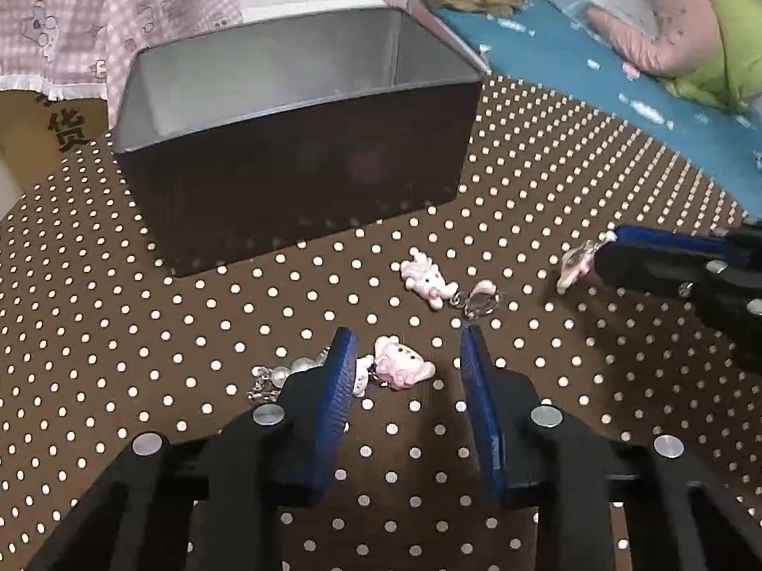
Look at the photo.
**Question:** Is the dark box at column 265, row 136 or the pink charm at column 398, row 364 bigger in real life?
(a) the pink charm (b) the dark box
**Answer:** (b)

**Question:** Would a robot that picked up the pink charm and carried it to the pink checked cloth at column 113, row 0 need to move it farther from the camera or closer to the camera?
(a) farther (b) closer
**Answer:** (a)

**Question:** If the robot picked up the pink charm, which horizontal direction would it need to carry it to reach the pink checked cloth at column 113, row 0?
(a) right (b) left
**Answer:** (b)

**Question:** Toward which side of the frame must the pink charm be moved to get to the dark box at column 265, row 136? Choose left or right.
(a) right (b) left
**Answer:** (b)

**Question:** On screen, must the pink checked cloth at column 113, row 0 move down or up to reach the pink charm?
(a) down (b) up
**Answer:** (a)

